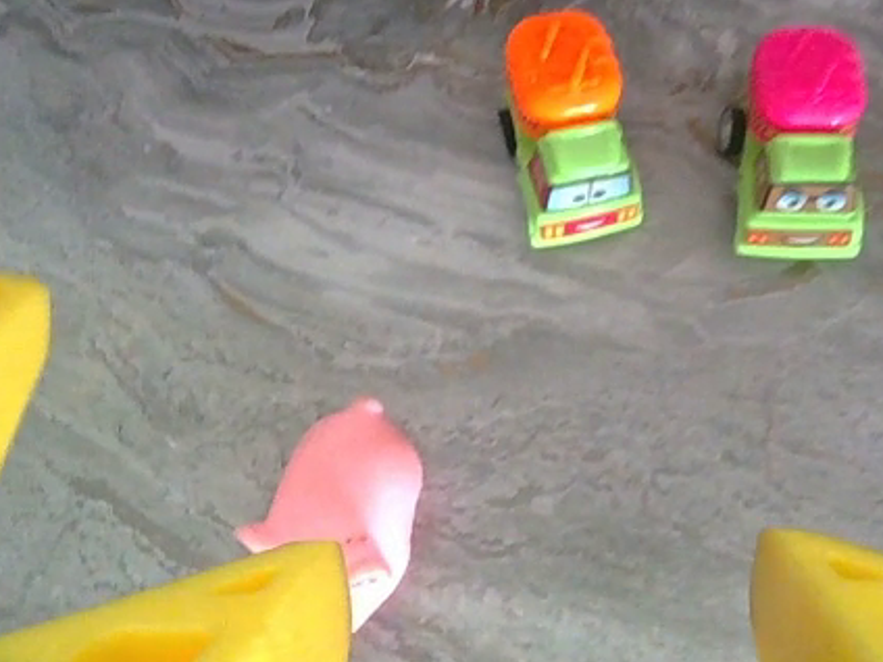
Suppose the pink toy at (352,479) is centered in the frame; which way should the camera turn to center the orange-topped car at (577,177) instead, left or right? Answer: right
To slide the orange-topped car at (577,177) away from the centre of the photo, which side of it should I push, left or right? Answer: left
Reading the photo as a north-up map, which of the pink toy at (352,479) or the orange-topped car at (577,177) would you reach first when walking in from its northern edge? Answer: the orange-topped car
